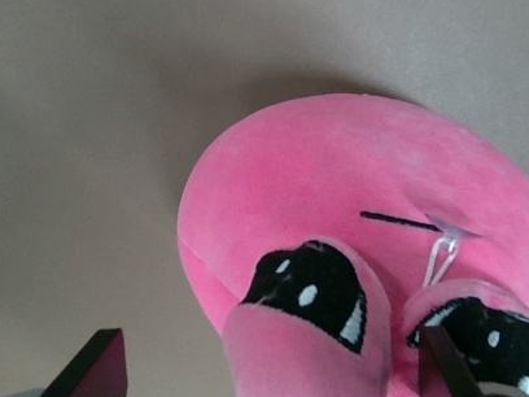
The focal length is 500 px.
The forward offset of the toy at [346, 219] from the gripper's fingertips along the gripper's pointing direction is 0.057 m.
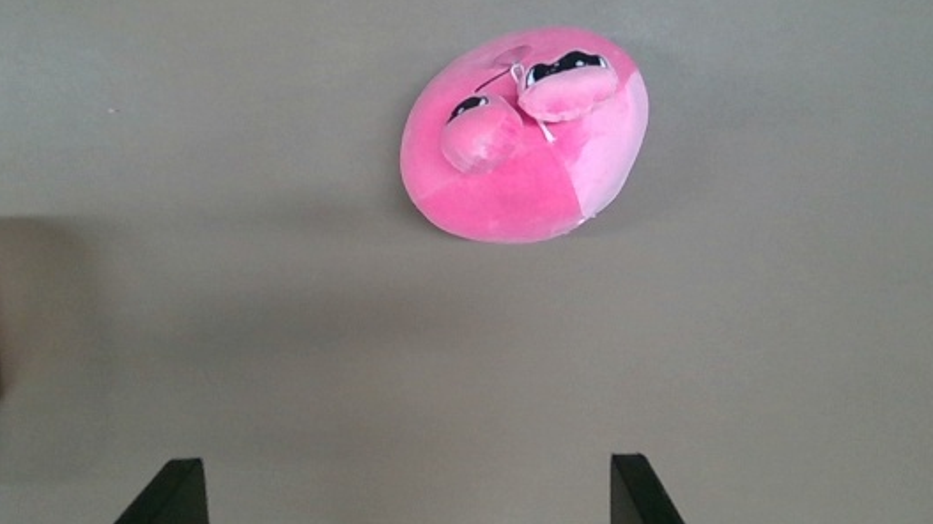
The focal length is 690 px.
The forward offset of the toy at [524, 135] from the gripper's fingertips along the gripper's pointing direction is 0.273 m.
